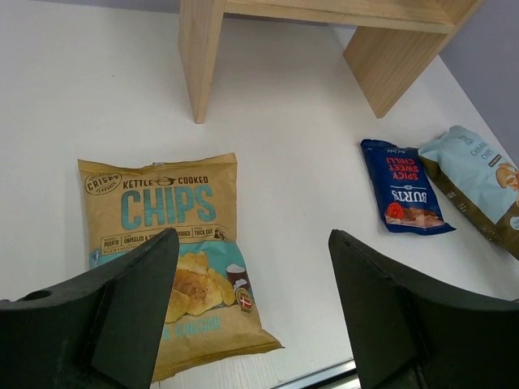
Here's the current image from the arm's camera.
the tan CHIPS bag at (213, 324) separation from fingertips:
0.220 m
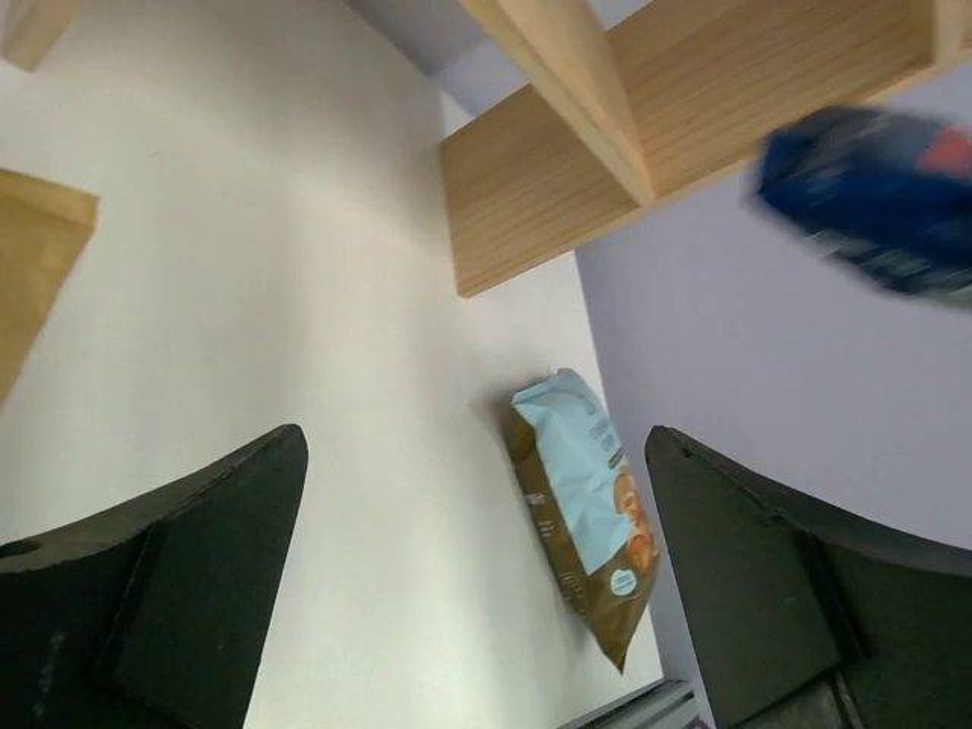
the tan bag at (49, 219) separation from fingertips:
0.230 m
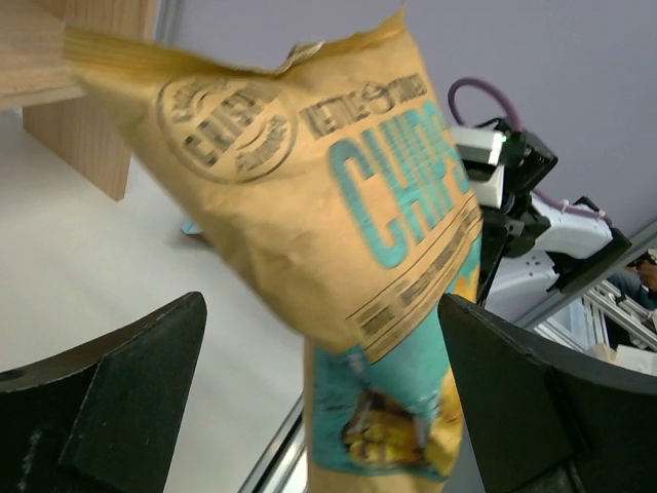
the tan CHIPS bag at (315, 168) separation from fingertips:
0.049 m
